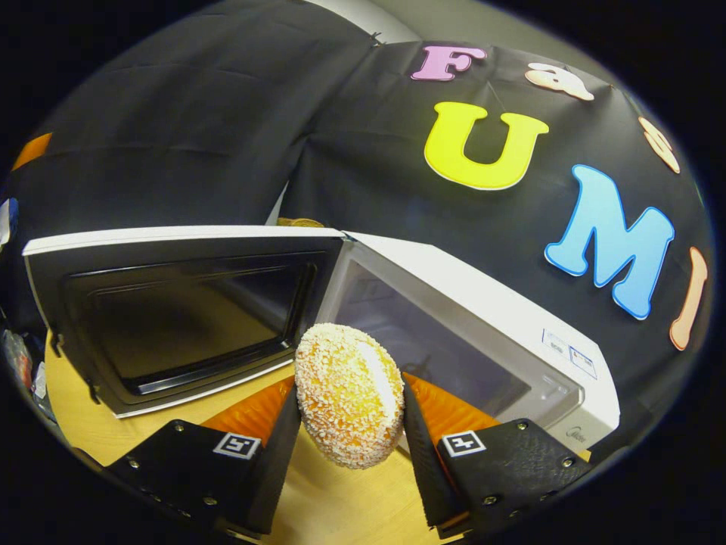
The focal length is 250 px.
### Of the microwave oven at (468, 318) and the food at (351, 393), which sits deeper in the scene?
microwave oven

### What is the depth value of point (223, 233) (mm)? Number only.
176

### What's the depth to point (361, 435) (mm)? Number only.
94

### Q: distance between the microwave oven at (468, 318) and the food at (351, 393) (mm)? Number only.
128

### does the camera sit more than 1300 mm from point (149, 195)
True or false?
False.

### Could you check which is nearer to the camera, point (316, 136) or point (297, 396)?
point (297, 396)

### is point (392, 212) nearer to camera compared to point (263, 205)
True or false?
True.

